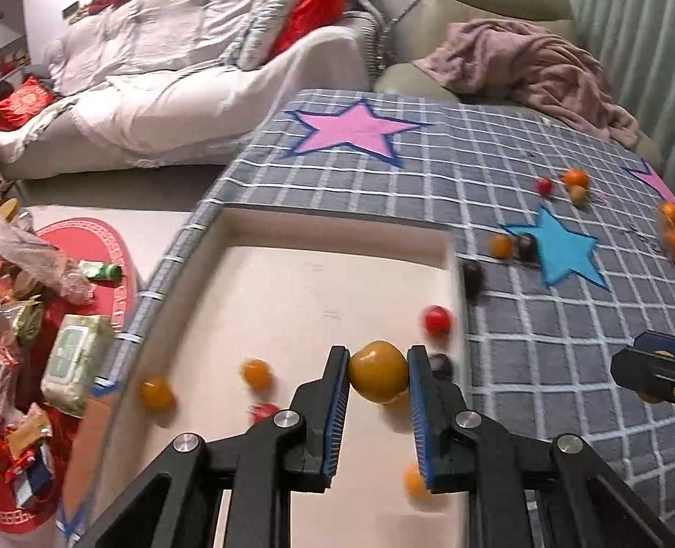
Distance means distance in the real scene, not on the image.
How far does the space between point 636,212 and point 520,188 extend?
21.4 cm

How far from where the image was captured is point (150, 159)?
114.1 centimetres

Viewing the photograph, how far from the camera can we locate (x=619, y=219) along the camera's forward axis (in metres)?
0.323

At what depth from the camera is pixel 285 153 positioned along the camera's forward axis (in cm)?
41.1

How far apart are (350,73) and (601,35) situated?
125.1cm

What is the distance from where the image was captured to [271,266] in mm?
277

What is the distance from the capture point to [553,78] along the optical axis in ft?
2.294

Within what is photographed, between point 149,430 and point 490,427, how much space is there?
0.214 meters

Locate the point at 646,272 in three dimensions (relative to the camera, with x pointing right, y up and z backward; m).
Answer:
(0.353, 0.000, -0.261)

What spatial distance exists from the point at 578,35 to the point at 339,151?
1.563 meters

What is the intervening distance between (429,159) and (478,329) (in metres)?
0.253

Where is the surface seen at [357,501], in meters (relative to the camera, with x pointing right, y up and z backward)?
(0.007, -0.130, -0.158)

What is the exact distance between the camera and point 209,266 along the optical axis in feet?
0.901

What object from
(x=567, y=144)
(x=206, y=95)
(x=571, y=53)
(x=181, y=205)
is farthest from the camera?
(x=181, y=205)

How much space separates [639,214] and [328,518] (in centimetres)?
53.6

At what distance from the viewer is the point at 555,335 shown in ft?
0.734

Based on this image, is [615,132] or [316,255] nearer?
[316,255]

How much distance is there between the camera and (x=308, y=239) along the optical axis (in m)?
0.291

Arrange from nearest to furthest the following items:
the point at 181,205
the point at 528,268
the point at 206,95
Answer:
the point at 528,268 → the point at 206,95 → the point at 181,205

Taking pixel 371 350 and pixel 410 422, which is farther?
pixel 410 422

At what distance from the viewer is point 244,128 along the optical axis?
982 mm

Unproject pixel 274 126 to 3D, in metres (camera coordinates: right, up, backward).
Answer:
(-0.100, 0.220, -0.459)

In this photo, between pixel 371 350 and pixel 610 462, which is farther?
pixel 610 462
